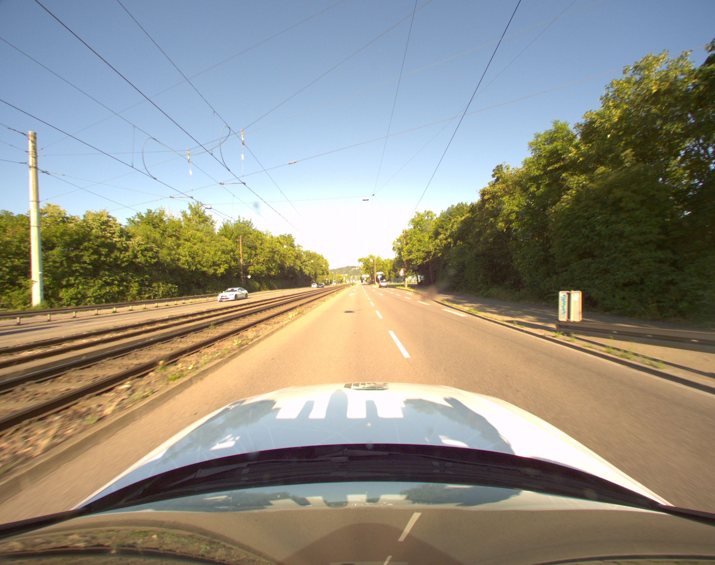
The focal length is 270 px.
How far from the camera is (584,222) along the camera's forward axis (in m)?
9.91

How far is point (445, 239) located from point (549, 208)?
71.1ft

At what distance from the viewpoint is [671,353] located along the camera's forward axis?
4792mm

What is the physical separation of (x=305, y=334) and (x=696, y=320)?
10.6 meters

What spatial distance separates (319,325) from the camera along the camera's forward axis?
9240 mm

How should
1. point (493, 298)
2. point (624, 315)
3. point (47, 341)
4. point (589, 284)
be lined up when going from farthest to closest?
point (493, 298)
point (589, 284)
point (624, 315)
point (47, 341)

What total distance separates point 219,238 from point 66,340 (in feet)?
138

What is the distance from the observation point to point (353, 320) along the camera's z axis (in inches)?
405

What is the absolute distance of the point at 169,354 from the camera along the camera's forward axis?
4871 mm

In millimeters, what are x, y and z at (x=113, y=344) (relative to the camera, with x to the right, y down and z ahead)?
(-5794, 1461, 6217)

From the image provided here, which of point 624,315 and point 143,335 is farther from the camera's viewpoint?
point 624,315

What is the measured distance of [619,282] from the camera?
10.9m

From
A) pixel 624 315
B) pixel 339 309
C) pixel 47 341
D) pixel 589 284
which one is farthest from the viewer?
pixel 339 309

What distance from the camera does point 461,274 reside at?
26.4 metres

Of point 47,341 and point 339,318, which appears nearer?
point 47,341

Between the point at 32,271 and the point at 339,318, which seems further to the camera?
the point at 32,271

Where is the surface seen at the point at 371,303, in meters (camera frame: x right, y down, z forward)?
(0.63, 1.51, 18.08)

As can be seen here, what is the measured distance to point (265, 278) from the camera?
69962mm

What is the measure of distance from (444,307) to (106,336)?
1347cm

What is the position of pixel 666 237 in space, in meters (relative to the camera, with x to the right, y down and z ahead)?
(9.96, -1.41, 8.78)

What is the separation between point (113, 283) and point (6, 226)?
7.24 m

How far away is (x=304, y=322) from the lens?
32.5 feet

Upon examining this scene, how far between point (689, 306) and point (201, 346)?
41.8 feet
